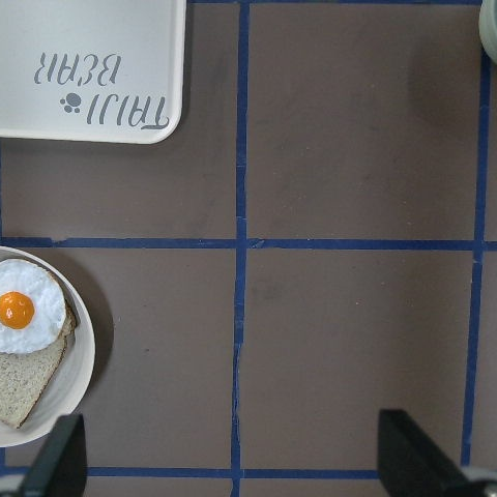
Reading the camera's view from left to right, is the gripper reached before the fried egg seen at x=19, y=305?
no
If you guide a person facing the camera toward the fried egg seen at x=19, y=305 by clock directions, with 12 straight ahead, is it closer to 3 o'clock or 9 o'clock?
3 o'clock
